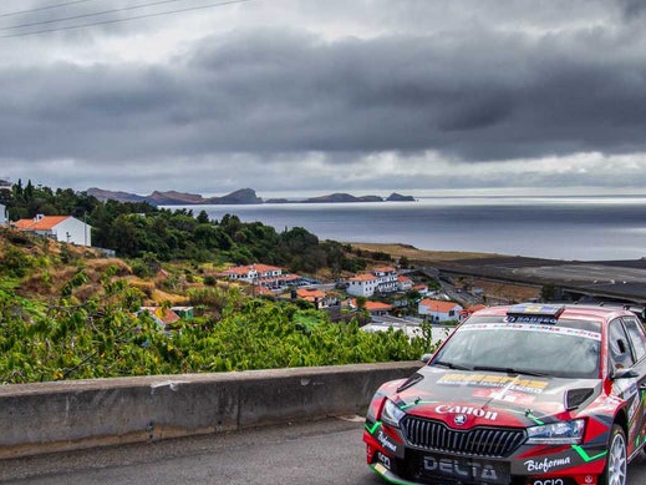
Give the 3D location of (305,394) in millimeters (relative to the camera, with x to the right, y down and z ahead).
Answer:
(-195, 1735, 8009)

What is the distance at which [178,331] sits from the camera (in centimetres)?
936

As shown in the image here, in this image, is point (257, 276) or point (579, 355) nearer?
point (579, 355)

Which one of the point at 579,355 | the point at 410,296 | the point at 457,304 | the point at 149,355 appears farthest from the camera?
the point at 410,296

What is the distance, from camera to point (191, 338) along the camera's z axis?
9.38 m

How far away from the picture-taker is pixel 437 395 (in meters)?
5.41

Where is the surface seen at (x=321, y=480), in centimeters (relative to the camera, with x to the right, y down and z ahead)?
(-1, 196, 576)

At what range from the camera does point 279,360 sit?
30.8 ft

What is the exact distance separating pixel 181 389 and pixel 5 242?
2305 inches

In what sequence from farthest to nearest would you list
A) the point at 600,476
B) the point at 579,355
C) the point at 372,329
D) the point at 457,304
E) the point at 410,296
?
1. the point at 410,296
2. the point at 457,304
3. the point at 372,329
4. the point at 579,355
5. the point at 600,476

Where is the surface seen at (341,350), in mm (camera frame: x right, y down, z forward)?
(273, 1563, 10086)

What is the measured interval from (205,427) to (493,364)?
2994 millimetres

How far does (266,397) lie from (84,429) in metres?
1.95

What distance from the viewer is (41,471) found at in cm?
580

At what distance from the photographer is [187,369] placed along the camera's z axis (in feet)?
28.8

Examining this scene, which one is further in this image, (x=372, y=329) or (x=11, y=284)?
(x=11, y=284)

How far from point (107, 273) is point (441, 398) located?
17.6ft

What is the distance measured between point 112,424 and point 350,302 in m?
56.5

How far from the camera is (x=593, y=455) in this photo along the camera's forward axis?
4916 millimetres

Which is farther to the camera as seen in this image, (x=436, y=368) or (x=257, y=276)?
(x=257, y=276)

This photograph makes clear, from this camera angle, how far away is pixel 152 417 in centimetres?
680

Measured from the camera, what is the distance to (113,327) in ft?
28.3

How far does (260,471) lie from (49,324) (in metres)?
3.49
